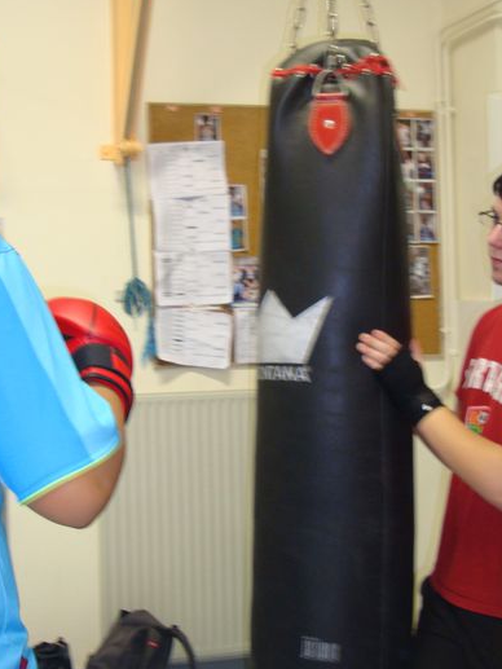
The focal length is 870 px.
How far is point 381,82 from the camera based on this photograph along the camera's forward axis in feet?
4.74

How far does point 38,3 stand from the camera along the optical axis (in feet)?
9.47

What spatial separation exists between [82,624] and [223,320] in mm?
1142

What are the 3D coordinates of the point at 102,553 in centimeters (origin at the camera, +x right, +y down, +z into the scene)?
(-51, 74, 297)

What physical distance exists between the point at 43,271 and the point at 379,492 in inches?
72.1

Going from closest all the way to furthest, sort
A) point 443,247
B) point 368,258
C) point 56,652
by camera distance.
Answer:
1. point 368,258
2. point 56,652
3. point 443,247

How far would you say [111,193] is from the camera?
298 centimetres

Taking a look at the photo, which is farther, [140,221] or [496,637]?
[140,221]

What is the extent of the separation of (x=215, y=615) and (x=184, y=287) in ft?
3.76

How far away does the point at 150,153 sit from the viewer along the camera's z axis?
2.98m

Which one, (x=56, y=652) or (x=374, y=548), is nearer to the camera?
(x=374, y=548)

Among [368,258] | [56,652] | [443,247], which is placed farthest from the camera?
[443,247]

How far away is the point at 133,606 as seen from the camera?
2994mm

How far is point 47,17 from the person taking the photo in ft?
9.51

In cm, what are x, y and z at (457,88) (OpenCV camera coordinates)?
(78, -93, 326)

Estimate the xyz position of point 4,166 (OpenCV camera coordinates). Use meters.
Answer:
(-0.83, -0.57, 2.88)

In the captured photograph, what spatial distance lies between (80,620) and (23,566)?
10.8 inches

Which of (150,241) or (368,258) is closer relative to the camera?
(368,258)

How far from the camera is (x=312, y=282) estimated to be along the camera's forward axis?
140 cm

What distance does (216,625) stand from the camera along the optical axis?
3069mm

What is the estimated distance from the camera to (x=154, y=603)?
3013 mm

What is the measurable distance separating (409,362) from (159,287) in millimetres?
1697

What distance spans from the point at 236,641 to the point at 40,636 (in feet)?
2.21
